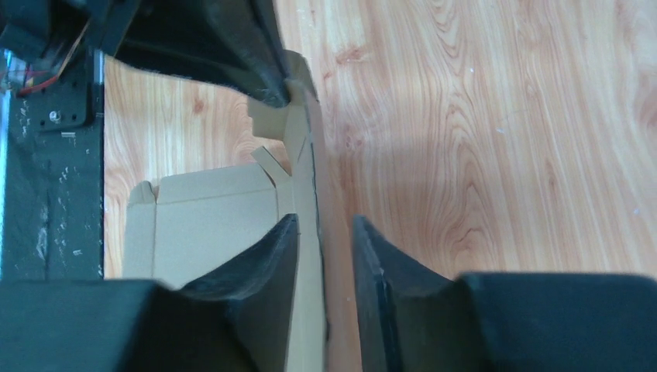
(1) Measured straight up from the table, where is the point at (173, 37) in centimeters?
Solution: 20.6
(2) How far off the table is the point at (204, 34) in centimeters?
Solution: 20.3
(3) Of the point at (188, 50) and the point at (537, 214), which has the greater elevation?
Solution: point at (188, 50)
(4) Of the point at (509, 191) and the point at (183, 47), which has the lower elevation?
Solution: point at (509, 191)
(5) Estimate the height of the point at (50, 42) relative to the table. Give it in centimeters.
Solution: 22.7
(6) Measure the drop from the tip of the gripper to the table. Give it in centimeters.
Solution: 16.5
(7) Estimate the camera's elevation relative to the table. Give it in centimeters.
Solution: 31.2
